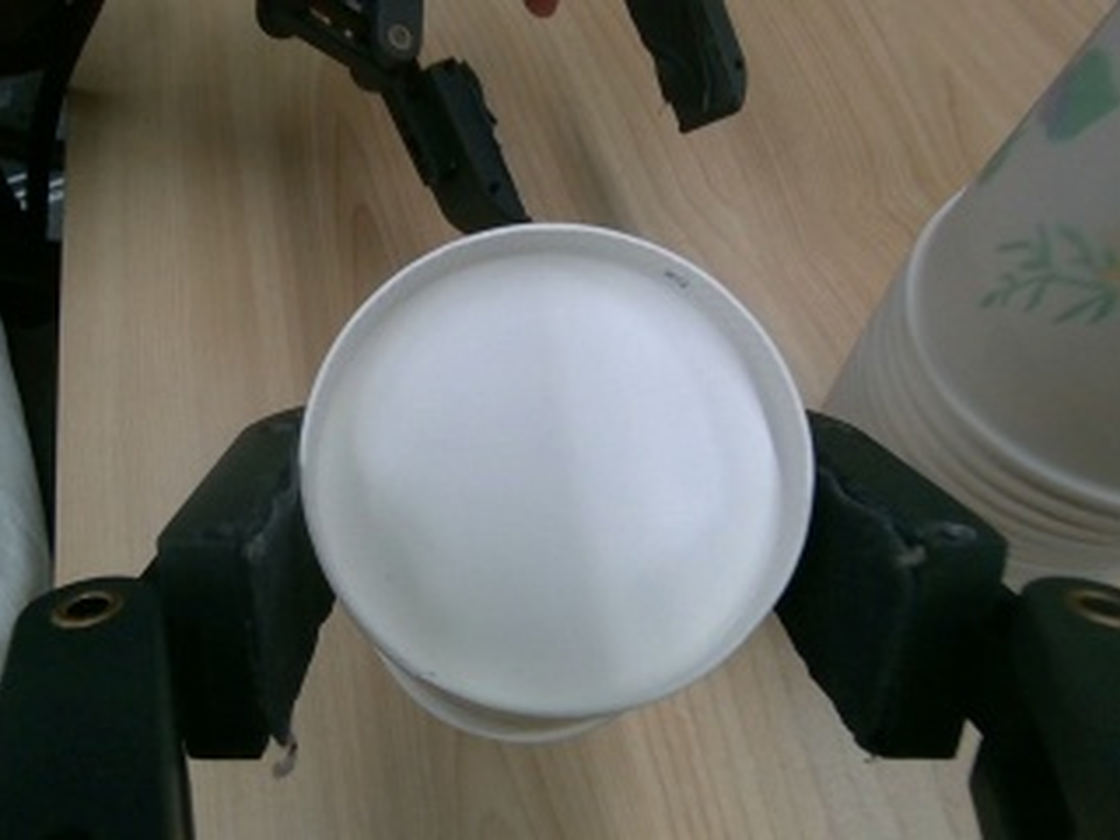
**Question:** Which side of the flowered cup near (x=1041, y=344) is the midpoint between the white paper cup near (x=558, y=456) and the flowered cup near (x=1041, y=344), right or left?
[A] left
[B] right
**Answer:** A

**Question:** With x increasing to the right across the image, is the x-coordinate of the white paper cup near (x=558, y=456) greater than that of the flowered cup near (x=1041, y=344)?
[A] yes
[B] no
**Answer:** B

